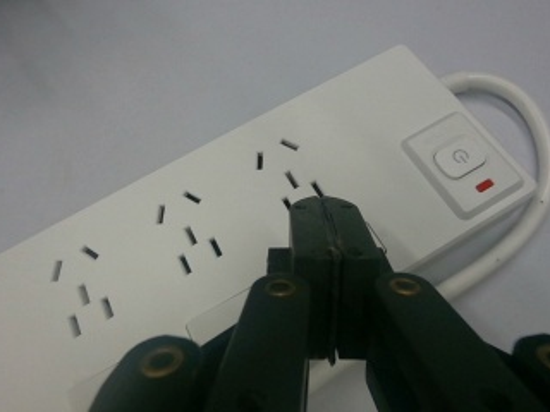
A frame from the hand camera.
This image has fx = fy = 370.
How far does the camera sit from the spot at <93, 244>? Approximately 5.8 inches.
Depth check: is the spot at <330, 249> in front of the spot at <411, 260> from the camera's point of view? yes
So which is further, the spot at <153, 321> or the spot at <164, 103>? Looks like the spot at <164, 103>.
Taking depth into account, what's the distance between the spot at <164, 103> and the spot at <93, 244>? Approximately 3.5 inches.
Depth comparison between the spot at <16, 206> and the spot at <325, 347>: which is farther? The spot at <16, 206>, by depth.
